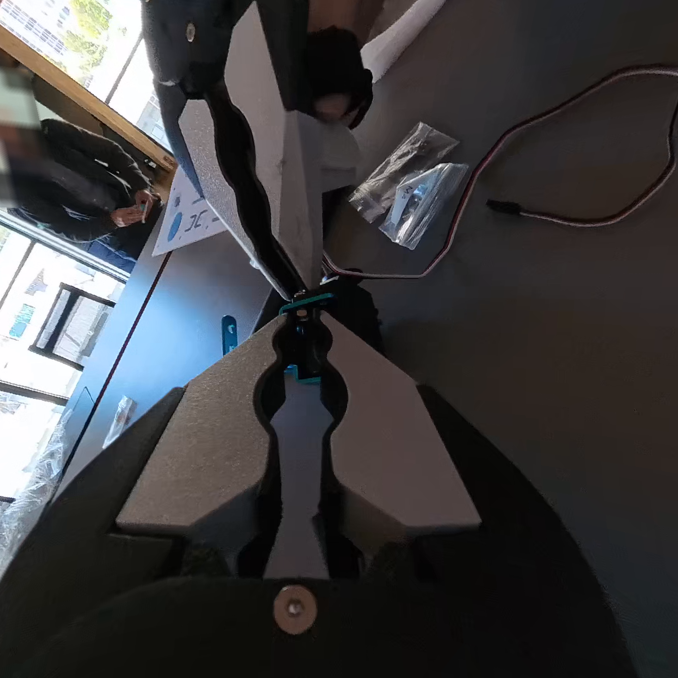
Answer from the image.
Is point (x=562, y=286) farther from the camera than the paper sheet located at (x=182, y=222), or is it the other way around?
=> The paper sheet located at (x=182, y=222).
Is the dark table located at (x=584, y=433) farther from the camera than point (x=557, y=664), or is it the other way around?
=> The dark table located at (x=584, y=433).
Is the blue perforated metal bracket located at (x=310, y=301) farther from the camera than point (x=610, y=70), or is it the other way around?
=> Point (x=610, y=70).
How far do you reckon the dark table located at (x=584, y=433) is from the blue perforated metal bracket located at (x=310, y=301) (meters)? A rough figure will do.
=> Around 0.10 m.
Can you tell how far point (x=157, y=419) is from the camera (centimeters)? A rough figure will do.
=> Around 8 cm.
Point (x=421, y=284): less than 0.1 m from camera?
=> No.
